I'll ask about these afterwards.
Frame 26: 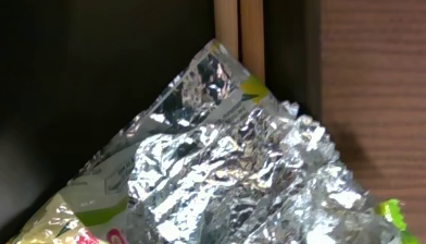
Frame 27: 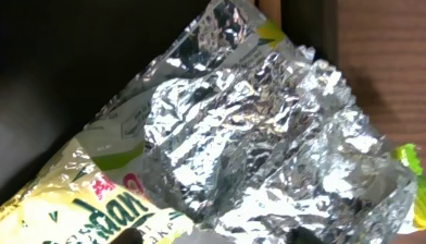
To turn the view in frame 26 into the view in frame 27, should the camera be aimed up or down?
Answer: down
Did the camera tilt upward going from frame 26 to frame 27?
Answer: no
